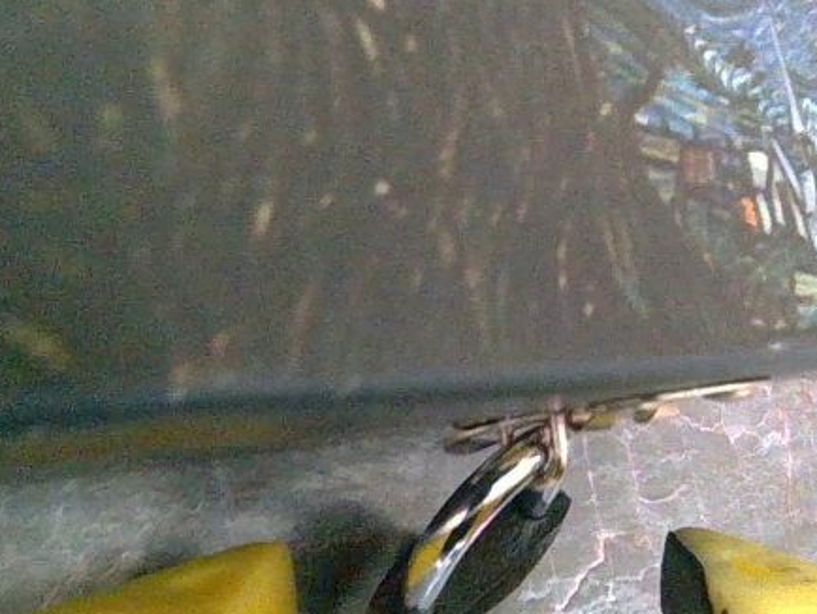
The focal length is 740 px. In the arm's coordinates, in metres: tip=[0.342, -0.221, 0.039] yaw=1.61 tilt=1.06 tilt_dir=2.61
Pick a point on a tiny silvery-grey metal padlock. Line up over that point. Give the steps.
Tiny silvery-grey metal padlock: pixel (435, 611)
Where the gripper would land: (484, 571)
Gap right in the picture ≈ -0.008 m
Gap up in the picture ≈ -0.005 m
Picture right, in the arm's axes = (cos(yaw), sin(yaw)) = (cos(1.61), sin(1.61)) = (-0.039, 0.999)
Picture up, in the arm's axes = (-sin(yaw), cos(yaw)) = (-0.999, -0.039)
Move = gap right × picture right + gap up × picture up = -0.008 × (-0.039, 0.999) + (-0.005) × (-0.999, -0.039) = (0.005, -0.008) m
Goal = tip + move = (0.342, -0.221) + (0.005, -0.008) = (0.347, -0.229) m
Distance to move = √(0.005² + (-0.008)²) = 0.009 m
Lined up before moving (within 0.02 m)? 0.009 < 0.02, so yes
